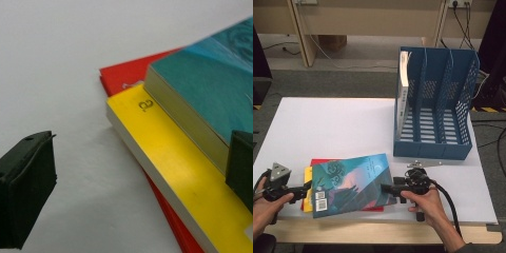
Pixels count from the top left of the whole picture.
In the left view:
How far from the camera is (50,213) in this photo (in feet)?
0.43

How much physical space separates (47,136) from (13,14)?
0.21 meters

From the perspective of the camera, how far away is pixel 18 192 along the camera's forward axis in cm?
6.6

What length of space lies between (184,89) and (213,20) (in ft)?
0.49

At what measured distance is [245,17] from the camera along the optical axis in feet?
0.79

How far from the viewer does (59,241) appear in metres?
0.12

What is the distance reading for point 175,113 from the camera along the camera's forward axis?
0.13 meters

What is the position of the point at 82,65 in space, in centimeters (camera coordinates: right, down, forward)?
(-3.7, -5.2, 19.4)

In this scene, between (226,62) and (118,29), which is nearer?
(226,62)

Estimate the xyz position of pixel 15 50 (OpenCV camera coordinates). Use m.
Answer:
(-0.100, -0.069, 0.204)

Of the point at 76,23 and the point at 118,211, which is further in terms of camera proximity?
the point at 76,23

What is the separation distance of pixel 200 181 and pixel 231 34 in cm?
10.3

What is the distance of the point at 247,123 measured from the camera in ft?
0.34

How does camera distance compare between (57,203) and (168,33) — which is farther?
(168,33)

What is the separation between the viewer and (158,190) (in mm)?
132

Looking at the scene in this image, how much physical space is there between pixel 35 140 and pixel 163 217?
0.09 metres

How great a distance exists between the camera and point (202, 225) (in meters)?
0.11
